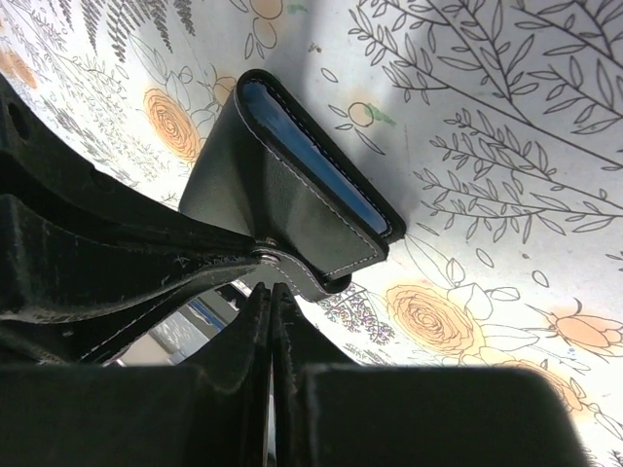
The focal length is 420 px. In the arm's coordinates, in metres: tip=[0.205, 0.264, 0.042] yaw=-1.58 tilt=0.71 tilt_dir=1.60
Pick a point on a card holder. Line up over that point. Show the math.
Card holder: at (277, 189)
Going straight down, the gripper lands at: (312, 250)
Error right in the picture ≈ -0.015 m
Error up in the picture ≈ 0.024 m
Picture right, in the arm's axes = (cos(yaw), sin(yaw)) = (cos(-1.58), sin(-1.58)) = (-0.009, -1.000)
Picture up, in the arm's axes = (-sin(yaw), cos(yaw)) = (1.000, -0.009)
Move = error right × picture right + error up × picture up = -0.015 × (-0.009, -1.000) + 0.024 × (1.000, -0.009) = (0.024, 0.015) m
Target = tip + move = (0.205, 0.264) + (0.024, 0.015) = (0.229, 0.279) m
Distance to move = √(0.024² + 0.015²) = 0.028 m
Lined up already (within 0.02 m)? 0.028 ≥ 0.02, so no
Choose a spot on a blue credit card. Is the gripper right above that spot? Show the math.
Blue credit card: at (272, 117)
Going straight down, the gripper lands at: (312, 250)
Error right in the picture ≈ -0.023 m
Error up in the picture ≈ 0.046 m
Picture right, in the arm's axes = (cos(yaw), sin(yaw)) = (cos(-1.58), sin(-1.58)) = (-0.009, -1.000)
Picture up, in the arm's axes = (-sin(yaw), cos(yaw)) = (1.000, -0.009)
Move = error right × picture right + error up × picture up = -0.023 × (-0.009, -1.000) + 0.046 × (1.000, -0.009) = (0.046, 0.023) m
Target = tip + move = (0.205, 0.264) + (0.046, 0.023) = (0.251, 0.287) m
Distance to move = √(0.046² + 0.023²) = 0.051 m
Lined up (within 0.02 m)? 0.051 ≥ 0.02, so no
